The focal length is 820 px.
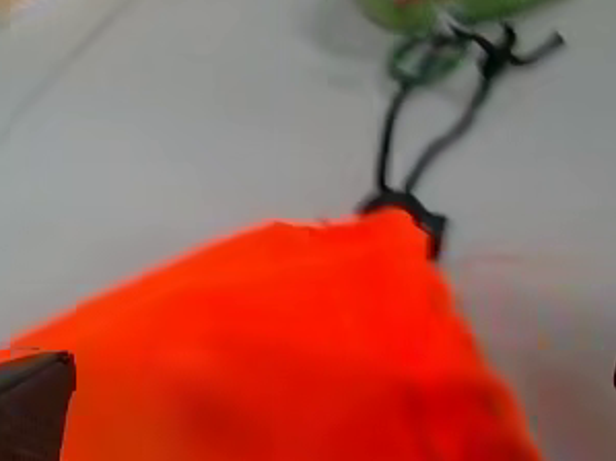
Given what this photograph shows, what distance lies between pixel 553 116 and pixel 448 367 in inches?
3.05

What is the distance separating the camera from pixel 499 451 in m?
0.129

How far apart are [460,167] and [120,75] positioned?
5.55 inches

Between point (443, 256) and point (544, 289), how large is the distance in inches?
0.94

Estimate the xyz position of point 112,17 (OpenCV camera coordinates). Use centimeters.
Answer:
(-7.4, -8.0, 31.4)

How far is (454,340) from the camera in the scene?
15.0 cm

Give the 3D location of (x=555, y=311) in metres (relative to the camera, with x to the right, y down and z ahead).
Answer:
(0.047, 0.016, 0.157)

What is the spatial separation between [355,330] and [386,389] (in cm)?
1.5

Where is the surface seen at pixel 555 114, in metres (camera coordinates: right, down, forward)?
(0.056, -0.026, 0.193)

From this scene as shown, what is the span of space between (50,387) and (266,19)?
0.195m

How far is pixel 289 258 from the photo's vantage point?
173mm

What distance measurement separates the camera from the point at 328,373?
0.146 meters

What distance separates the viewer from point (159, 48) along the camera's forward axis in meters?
0.285

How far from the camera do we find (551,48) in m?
0.207

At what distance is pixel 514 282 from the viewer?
0.543ft

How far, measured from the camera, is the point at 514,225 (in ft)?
0.576

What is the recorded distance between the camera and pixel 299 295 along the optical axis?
16.0cm
